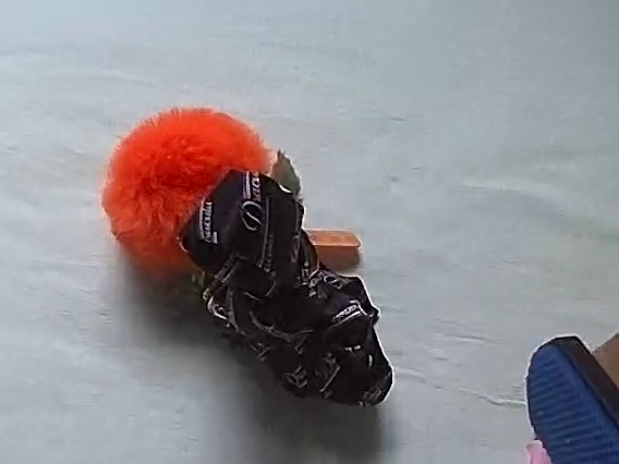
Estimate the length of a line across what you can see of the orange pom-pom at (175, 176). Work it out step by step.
Real size ≈ 7.0 cm
Endpoints: (120, 243), (227, 115)
Size in pixels = √((227 − 120)² + (243 − 115)²) = 167 px
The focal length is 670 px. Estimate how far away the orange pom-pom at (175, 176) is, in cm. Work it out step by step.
Depth = focal length × real size ÷ size in pixels = 670 × 7.0 ÷ 167 = 28.1 cm
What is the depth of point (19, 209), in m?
0.319
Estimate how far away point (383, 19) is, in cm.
38.3
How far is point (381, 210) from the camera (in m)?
0.315
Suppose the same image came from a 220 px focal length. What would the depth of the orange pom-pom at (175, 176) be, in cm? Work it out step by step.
Depth = focal length × real size ÷ size in pixels = 220 × 7.0 ÷ 167 = 9.2 cm
